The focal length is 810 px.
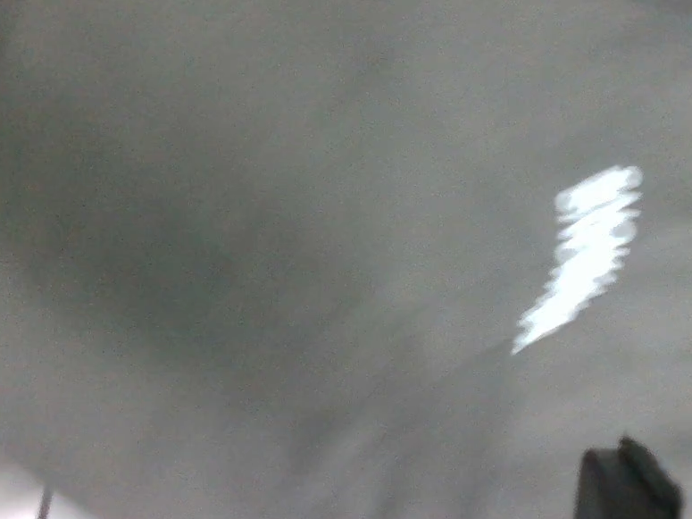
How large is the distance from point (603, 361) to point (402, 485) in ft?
0.244

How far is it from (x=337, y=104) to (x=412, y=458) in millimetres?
111

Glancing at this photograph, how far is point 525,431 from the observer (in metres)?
0.250

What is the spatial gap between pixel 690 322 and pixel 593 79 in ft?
0.261

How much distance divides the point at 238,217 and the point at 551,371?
0.106m

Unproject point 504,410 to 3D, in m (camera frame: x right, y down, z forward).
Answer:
(0.049, 0.047, 0.249)

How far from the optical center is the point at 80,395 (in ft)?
0.819

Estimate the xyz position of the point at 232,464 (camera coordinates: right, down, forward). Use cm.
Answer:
(-3.5, 6.4, 25.3)

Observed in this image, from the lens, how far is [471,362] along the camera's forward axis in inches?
9.70

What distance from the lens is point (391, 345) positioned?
246 mm

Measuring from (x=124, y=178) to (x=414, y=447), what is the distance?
0.119m

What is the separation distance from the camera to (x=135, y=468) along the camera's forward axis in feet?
0.833

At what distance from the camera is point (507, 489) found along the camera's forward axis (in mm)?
253

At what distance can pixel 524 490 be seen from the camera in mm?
253

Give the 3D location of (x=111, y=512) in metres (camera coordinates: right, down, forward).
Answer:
(-0.073, 0.079, 0.256)

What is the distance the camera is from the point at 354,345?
24.6 centimetres

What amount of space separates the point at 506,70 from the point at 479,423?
0.351ft

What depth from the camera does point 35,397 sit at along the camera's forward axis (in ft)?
0.821
